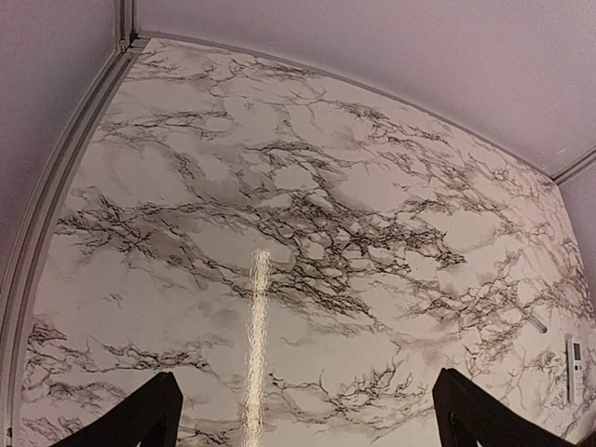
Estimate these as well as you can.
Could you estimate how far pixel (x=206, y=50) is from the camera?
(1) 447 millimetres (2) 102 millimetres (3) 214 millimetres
(1)

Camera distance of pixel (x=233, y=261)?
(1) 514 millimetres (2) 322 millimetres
(2)

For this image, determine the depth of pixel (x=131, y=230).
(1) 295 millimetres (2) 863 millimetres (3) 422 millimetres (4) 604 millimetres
(1)

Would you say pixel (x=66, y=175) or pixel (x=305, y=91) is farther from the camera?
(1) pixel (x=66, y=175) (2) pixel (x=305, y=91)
(2)

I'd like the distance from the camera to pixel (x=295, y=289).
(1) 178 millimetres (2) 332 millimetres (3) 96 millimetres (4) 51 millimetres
(2)

